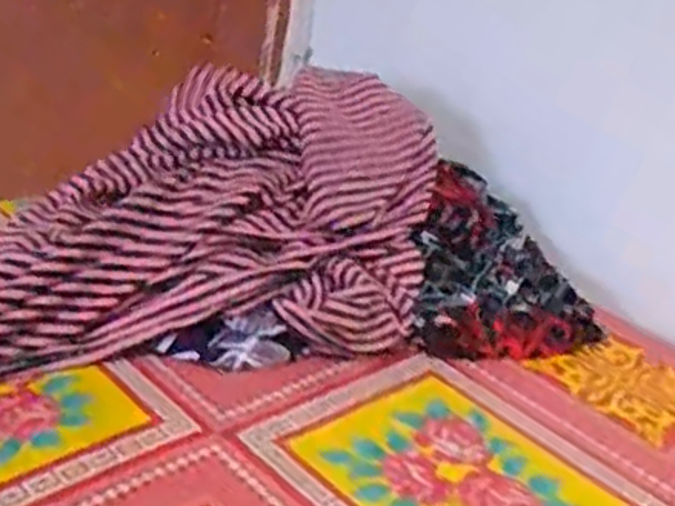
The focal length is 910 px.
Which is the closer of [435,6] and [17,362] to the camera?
[17,362]

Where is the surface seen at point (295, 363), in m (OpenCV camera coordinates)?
(-0.022, 0.057, 0.479)

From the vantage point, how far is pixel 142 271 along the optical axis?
47.2 centimetres

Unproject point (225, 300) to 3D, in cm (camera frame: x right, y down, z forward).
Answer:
(-5.9, 2.5, 47.5)

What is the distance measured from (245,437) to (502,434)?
128mm

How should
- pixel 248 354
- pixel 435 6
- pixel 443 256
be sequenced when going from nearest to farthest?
1. pixel 248 354
2. pixel 443 256
3. pixel 435 6

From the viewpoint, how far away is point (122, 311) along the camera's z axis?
0.465 meters

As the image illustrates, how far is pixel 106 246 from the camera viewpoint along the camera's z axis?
46.9cm

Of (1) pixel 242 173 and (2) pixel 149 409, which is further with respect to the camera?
(1) pixel 242 173

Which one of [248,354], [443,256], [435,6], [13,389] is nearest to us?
[13,389]

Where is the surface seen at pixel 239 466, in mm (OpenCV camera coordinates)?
(-44, 94, 408)

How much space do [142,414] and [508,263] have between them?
0.816 ft

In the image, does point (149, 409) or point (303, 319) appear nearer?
point (149, 409)

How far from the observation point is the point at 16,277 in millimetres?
449

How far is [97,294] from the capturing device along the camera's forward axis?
463mm

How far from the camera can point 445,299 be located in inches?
20.78

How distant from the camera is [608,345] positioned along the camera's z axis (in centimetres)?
55.4

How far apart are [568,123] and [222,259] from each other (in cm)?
47.0

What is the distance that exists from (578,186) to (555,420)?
16.88 inches

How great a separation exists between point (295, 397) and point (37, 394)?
0.125 metres

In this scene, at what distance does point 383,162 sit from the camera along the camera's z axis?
562mm

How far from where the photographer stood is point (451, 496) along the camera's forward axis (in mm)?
419

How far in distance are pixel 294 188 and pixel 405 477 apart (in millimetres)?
177
